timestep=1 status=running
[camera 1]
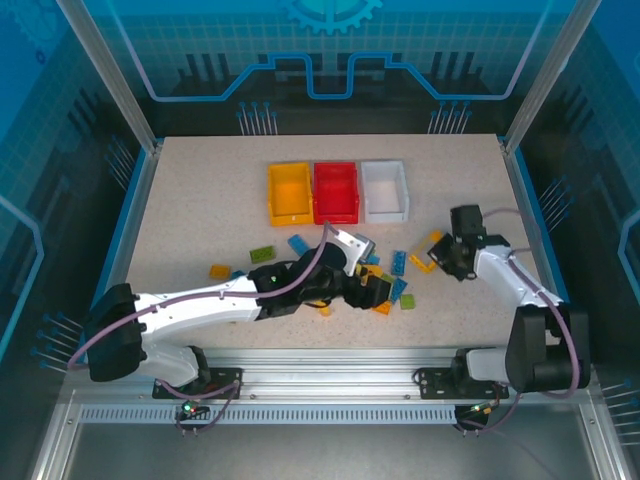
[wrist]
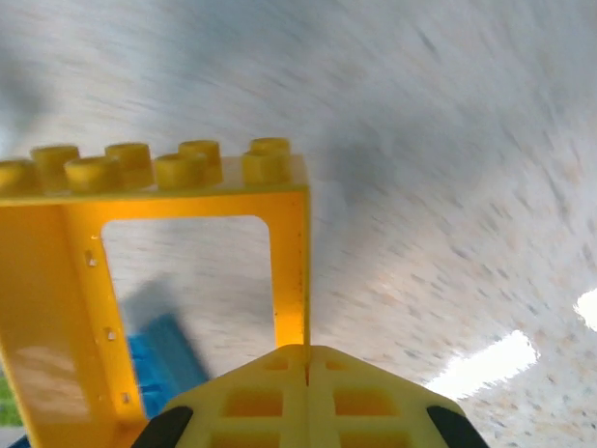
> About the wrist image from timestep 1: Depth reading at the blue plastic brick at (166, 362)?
15.8 cm
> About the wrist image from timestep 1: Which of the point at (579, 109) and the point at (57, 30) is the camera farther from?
the point at (57, 30)
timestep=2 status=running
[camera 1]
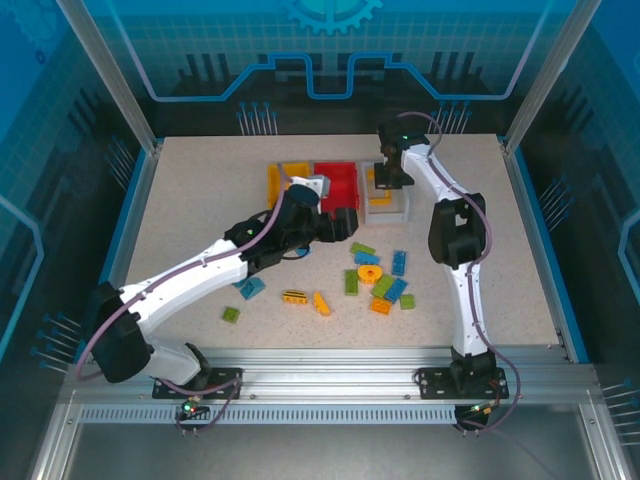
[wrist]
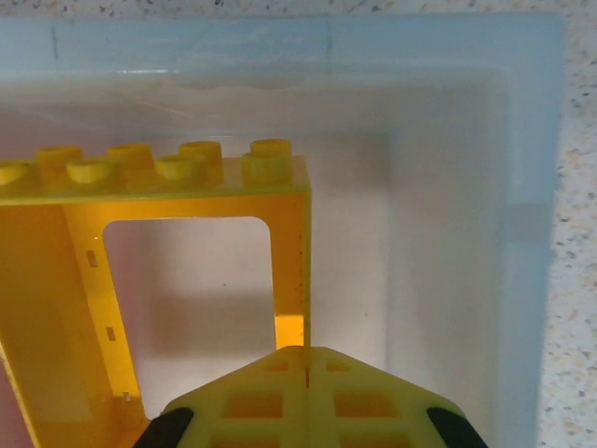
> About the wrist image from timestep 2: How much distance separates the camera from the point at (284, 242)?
9.7 cm
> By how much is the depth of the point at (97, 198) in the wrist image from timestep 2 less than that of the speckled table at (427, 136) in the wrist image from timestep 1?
5.9 cm
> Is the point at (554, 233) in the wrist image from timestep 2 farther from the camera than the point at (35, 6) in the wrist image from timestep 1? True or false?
false
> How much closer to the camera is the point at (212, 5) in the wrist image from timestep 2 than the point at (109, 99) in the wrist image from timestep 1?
3.1 cm
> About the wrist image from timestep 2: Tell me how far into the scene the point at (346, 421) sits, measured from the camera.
5.9 cm
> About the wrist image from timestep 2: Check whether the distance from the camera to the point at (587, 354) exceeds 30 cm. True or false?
false
